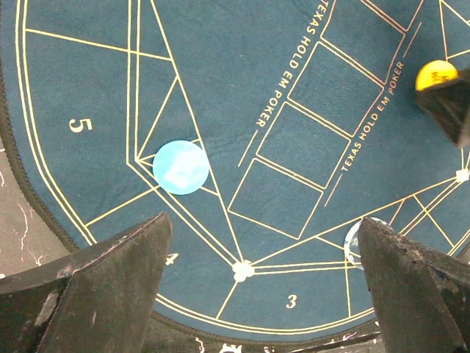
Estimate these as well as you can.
(1) In order to align with the blue round disc at <180, 168>, should the arm translate left or right? Return JSON.
Solution: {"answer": "left"}
(2) What's the range from the camera to the blue round disc at <180, 168> in m? Return JSON.
Solution: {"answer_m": 0.291}
